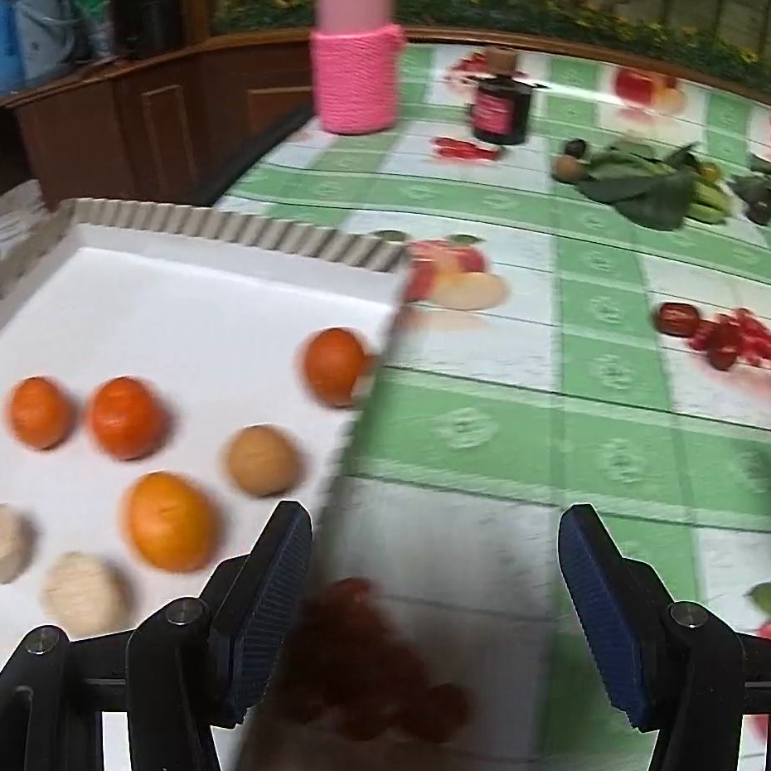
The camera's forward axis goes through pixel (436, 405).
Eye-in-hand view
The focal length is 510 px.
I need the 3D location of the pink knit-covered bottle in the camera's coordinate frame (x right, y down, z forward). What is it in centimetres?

(-6.9, -29.2, 37.6)

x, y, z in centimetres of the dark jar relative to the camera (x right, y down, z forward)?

(6.2, -25.6, 40.8)

